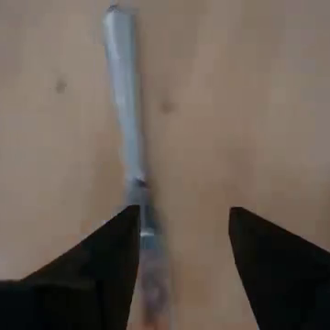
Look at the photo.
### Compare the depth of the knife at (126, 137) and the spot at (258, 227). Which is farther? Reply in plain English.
It's the knife at (126, 137).

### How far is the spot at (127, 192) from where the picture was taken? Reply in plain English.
Somewhere near 6.9 inches.

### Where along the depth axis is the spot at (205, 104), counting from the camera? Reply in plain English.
It's 6.4 inches away.

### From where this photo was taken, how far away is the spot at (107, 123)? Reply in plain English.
That's 7.0 inches.

